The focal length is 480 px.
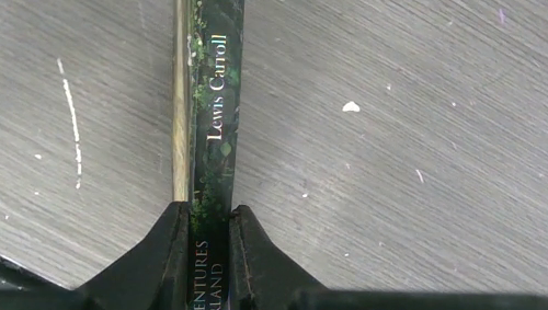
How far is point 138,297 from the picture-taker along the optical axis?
0.243 ft

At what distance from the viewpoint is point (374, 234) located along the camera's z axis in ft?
1.057

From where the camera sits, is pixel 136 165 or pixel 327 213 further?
pixel 327 213

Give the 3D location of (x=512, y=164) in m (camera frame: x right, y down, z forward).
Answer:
(0.157, 0.007, 0.333)

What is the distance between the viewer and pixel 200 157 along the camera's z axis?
12.6cm

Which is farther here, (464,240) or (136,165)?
(464,240)

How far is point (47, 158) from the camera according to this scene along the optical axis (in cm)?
27.8

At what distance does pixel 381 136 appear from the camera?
315 mm

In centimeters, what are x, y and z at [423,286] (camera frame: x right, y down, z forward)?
(10.0, 8.9, 33.3)

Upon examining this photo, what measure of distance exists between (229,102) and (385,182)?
21.3 cm

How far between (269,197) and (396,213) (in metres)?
0.085

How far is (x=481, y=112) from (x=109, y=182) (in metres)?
0.244

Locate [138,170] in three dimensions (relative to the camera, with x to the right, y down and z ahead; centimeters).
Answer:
(-8.5, 1.0, 28.9)

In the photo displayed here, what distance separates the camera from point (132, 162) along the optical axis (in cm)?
28.8

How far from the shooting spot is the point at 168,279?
3.31 inches

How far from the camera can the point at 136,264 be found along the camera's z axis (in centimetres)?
9.1

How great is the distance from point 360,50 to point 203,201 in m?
0.208

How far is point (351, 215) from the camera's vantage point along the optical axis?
12.50 inches

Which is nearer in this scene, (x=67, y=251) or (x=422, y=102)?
(x=67, y=251)

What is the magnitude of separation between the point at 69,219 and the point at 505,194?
28.7 centimetres

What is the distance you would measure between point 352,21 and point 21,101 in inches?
8.24
